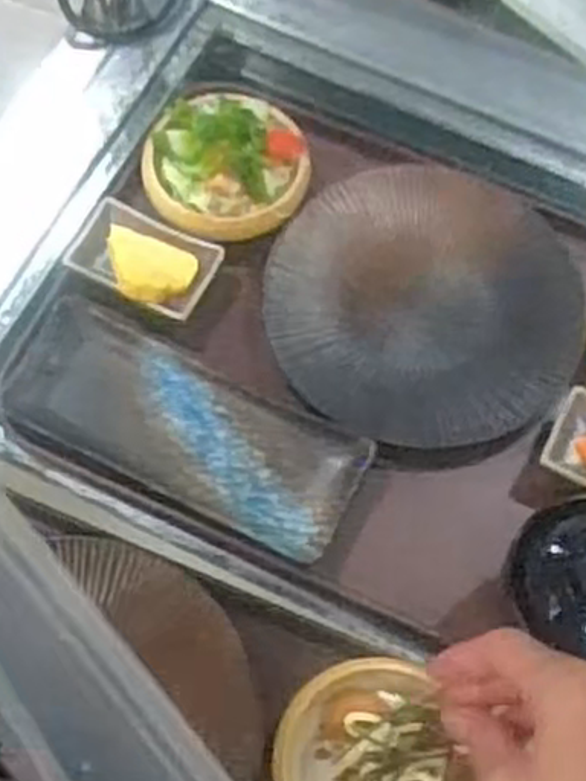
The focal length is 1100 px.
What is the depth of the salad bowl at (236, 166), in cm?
70.1
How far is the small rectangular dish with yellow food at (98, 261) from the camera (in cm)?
69.3
